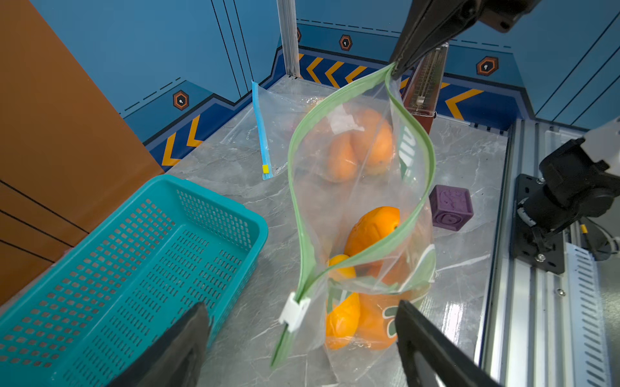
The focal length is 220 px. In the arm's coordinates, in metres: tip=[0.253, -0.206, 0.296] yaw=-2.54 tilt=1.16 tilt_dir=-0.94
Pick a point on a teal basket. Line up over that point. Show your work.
Teal basket: pixel (171, 254)
Spot straight below the gripper: (319, 360)
Gap right in the picture ≈ -0.280 m
Gap up in the picture ≈ 0.159 m
Picture right, in the arm's axes = (cos(yaw), sin(yaw)) = (cos(-2.54), sin(-2.54)) = (-0.824, -0.566)
Picture up, in the arm's axes = (-sin(yaw), cos(yaw)) = (0.566, -0.824)
Move = gap right × picture right + gap up × picture up = -0.280 × (-0.824, -0.566) + 0.159 × (0.566, -0.824) = (0.321, 0.027) m
Target = tip + move = (0.253, -0.206) + (0.321, 0.027) = (0.574, -0.179) m
Distance to move = √(0.321² + 0.027²) = 0.322 m
Lined up before the move (within 0.02 m)? 0.322 ≥ 0.02, so no
